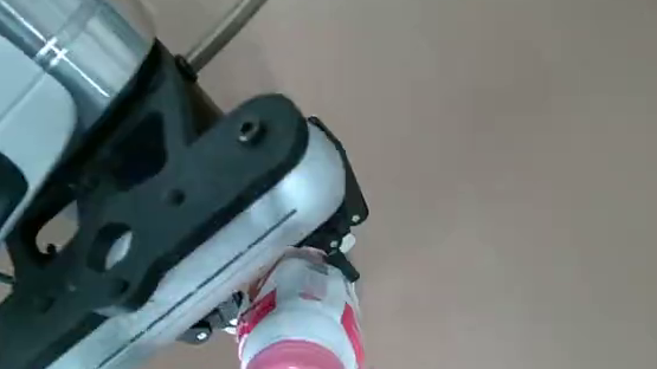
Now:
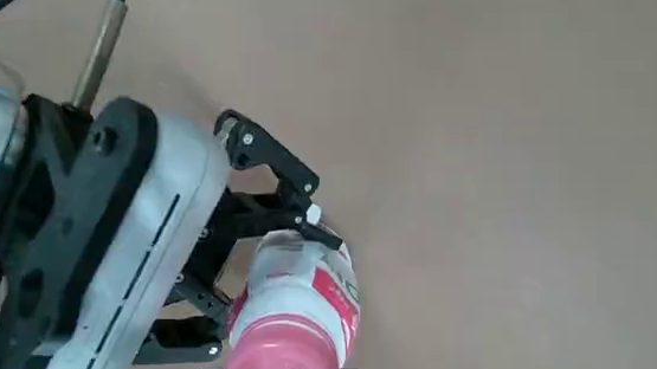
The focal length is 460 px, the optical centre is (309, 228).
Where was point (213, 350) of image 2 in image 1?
[202, 336]
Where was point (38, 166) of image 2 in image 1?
[148, 117]
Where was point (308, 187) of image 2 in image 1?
[356, 218]
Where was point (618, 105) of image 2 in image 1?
[642, 243]
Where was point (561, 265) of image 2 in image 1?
[538, 367]
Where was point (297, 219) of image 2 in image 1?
[333, 243]
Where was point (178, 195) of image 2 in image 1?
[294, 210]
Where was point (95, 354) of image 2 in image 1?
[146, 328]
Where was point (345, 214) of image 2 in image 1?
[361, 247]
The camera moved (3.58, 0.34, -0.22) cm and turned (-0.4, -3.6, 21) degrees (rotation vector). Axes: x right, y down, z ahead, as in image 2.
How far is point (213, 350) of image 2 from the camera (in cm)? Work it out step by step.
Match in image 1: (202, 336)
Lens distortion: small
Without the rotation = (202, 336) rotated by (0.4, 3.6, -21) degrees = (276, 357)
Shift in x = 276 - 213 = 63 px
Pixels from centre = 276 - 309 = -33 px
Depth = (focal length * move right - pixels from centre * move ahead) / shift = (460 * 3.58 - (-33) * (-0.22)) / 63 = (1646.8 - 7.26) / 63 = 1639.54 / 63 = 26.0 cm
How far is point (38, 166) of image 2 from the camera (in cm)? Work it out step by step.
Match in image 1: (148, 117)
Lens distortion: small
Without the rotation = (148, 117) rotated by (0.4, 3.6, -21) degrees = (150, 175)
Shift in x = 150 - 38 = 112 px
Pixels from centre = 150 - 309 = -159 px
Depth = (focal length * move right - pixels from centre * move ahead) / shift = (460 * 3.58 - (-159) * (-0.22)) / 112 = (1646.8 - 34.98) / 112 = 1611.82 / 112 = 14.4 cm
